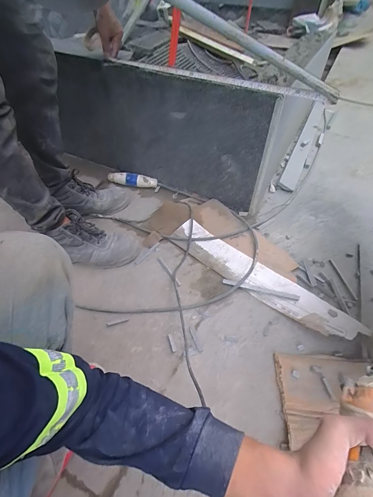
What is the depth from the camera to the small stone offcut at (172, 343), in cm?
65.0
